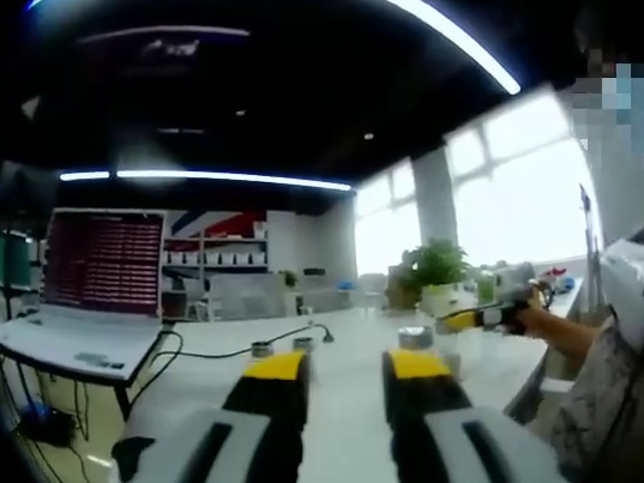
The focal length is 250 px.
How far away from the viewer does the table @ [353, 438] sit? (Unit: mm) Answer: 246 mm
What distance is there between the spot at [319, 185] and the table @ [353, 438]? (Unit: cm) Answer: 423.3 cm
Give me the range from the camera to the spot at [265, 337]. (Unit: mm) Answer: 845 mm
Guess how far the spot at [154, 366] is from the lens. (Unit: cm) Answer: 45.8 cm
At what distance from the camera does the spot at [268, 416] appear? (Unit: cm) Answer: 6.2 cm
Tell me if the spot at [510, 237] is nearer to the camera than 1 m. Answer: nope
